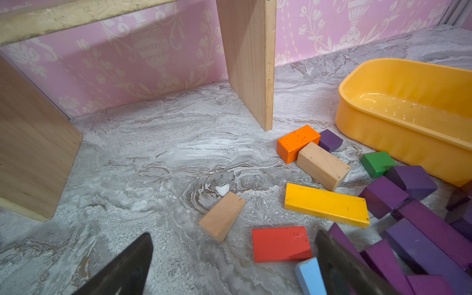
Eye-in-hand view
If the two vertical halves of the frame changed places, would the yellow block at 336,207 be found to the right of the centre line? No.
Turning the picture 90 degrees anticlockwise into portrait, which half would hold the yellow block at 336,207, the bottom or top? Top.
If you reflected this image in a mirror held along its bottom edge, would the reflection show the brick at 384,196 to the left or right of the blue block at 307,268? Right.
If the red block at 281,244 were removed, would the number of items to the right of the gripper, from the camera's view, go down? Yes.
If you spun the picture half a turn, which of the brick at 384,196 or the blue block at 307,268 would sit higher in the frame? The blue block.
